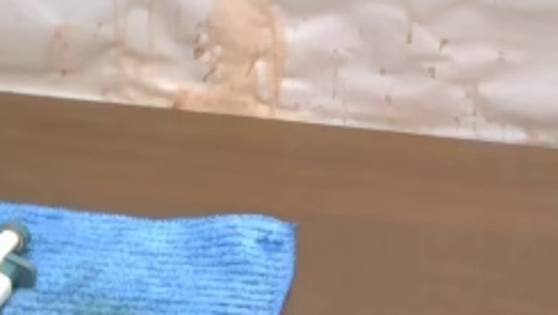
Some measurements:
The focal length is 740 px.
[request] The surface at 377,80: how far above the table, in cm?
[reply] about 3.9 centimetres
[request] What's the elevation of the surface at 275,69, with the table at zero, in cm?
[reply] about 4.0 centimetres
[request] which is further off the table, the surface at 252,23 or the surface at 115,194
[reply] the surface at 252,23
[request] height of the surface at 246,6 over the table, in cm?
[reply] about 8.7 centimetres
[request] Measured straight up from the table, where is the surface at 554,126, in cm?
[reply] about 1.6 centimetres
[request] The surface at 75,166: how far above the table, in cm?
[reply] about 0.0 centimetres
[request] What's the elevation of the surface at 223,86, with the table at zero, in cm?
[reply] about 2.1 centimetres
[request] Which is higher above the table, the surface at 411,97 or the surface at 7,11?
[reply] the surface at 7,11
